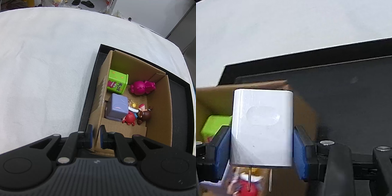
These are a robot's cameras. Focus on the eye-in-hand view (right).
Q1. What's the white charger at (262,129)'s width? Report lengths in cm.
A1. 3.1

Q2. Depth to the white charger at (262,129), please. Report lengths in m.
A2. 0.129

